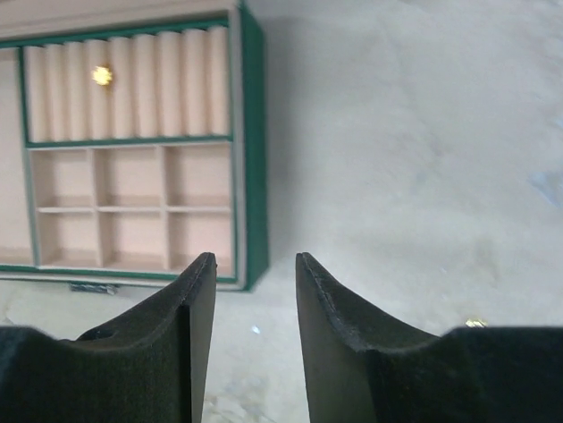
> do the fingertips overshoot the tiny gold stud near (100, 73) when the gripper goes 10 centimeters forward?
no
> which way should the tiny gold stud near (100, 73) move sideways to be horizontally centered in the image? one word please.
right
